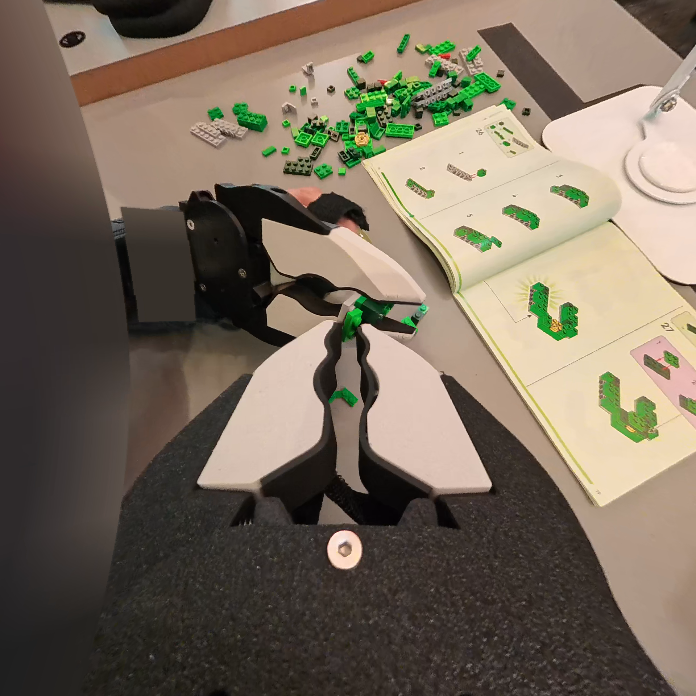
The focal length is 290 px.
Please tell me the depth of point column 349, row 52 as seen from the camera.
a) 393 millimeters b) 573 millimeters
a
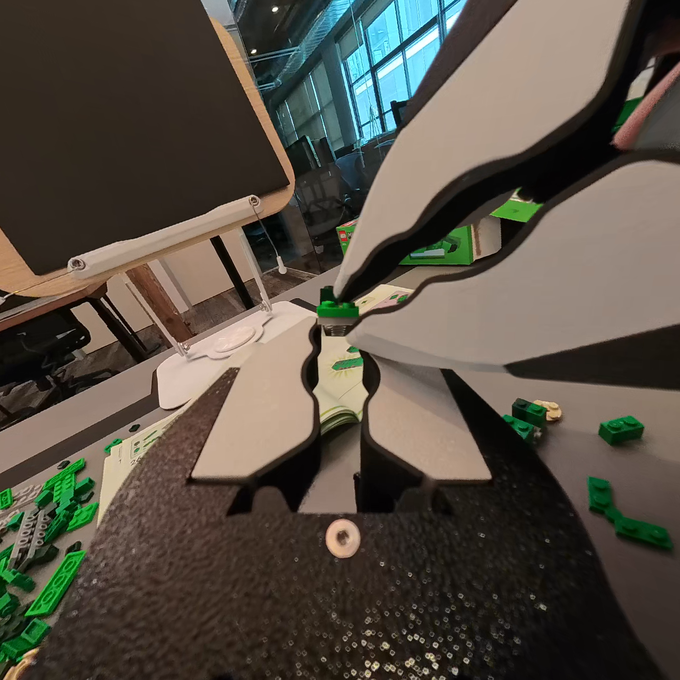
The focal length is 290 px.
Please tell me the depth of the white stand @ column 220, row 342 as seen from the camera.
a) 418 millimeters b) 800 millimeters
a
